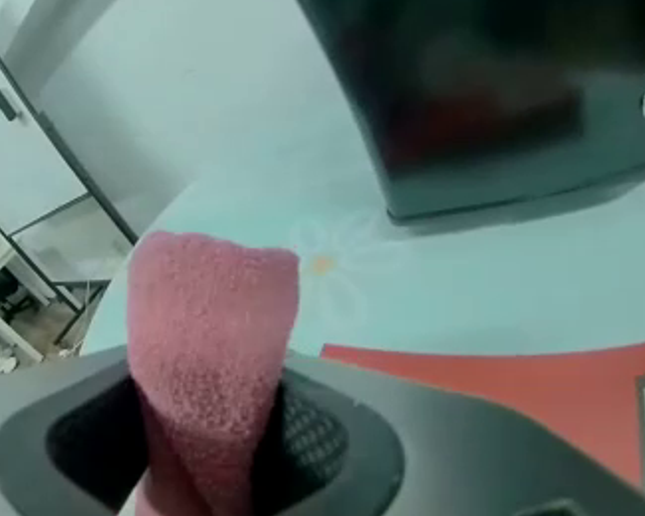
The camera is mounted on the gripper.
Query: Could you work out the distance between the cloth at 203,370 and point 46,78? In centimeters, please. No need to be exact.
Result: 140 cm
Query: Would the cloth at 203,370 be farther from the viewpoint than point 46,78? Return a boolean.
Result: false
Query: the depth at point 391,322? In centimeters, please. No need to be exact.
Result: 23 cm
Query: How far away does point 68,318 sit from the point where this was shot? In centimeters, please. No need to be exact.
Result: 175 cm
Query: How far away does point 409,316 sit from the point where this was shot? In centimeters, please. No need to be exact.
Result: 23 cm
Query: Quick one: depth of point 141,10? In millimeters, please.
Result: 569 mm
